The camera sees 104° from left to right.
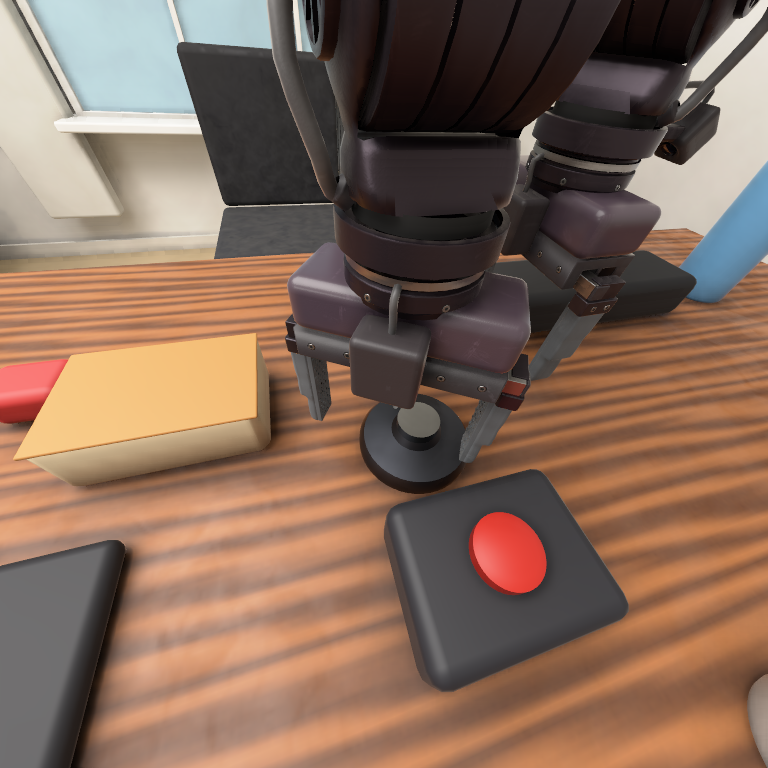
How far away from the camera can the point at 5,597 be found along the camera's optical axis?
17.2cm

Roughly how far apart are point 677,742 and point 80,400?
43.2 cm

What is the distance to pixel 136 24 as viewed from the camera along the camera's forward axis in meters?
1.32

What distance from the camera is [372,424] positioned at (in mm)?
268

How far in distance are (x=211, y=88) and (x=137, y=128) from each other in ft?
2.36

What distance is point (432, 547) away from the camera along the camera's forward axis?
17.3 cm

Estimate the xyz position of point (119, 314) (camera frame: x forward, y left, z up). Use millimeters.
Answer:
(375, 332, 87)

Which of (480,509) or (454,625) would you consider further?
(480,509)

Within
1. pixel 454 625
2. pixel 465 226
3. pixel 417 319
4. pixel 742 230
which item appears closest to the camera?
pixel 465 226

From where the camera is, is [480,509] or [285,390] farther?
[285,390]

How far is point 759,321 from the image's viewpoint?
0.45 meters

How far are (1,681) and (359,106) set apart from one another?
0.984 feet

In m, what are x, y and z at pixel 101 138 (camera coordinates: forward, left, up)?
(1.597, 1.513, 1.315)

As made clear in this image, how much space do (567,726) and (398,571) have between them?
121mm

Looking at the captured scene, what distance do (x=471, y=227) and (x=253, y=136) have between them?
1.50 metres

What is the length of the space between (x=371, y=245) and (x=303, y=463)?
0.667 feet

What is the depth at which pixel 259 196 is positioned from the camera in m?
1.31

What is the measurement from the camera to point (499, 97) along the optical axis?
8.0cm

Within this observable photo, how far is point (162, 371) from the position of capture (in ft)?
0.81

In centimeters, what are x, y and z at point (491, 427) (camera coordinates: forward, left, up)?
(18.7, -6.7, -2.7)

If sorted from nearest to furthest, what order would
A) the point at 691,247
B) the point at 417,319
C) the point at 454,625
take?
the point at 417,319, the point at 454,625, the point at 691,247

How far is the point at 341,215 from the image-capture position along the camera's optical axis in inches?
4.25

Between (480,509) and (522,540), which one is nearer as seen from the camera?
(522,540)
